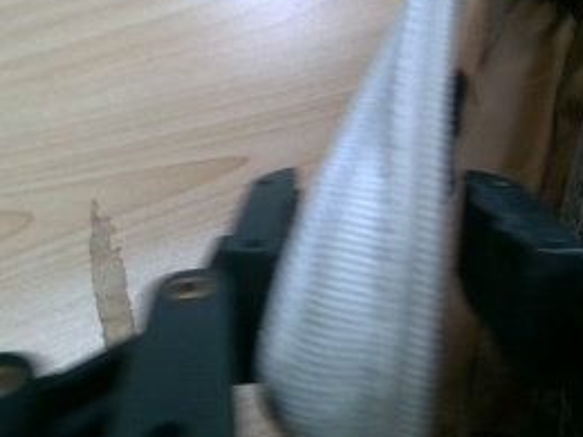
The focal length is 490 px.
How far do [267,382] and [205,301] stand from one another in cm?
2.1

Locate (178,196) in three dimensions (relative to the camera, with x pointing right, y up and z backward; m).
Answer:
(-0.038, 0.008, -0.171)

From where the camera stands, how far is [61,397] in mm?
67

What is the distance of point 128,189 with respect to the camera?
0.564 feet

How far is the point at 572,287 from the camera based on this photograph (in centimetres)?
7.3

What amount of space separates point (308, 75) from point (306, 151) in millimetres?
36

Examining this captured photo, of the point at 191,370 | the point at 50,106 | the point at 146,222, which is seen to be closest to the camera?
the point at 191,370

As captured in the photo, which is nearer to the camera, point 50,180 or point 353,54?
point 50,180

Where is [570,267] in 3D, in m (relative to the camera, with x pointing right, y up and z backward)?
(0.043, -0.008, -0.072)

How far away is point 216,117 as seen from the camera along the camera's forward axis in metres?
0.185

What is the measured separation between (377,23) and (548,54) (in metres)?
0.072

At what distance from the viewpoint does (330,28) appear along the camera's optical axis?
206 mm

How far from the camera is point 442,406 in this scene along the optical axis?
14.1cm

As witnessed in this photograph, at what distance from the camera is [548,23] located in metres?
0.192

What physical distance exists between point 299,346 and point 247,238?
0.066 feet

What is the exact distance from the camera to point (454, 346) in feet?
0.465

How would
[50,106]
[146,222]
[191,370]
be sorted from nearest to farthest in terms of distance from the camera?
[191,370]
[146,222]
[50,106]

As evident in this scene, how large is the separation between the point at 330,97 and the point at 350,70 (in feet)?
0.054

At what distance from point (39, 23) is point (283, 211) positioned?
0.554ft

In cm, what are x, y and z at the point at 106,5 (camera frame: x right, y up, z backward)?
(-7.8, 9.0, -20.9)

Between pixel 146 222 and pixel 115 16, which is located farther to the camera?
pixel 115 16

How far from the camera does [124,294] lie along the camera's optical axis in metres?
0.156
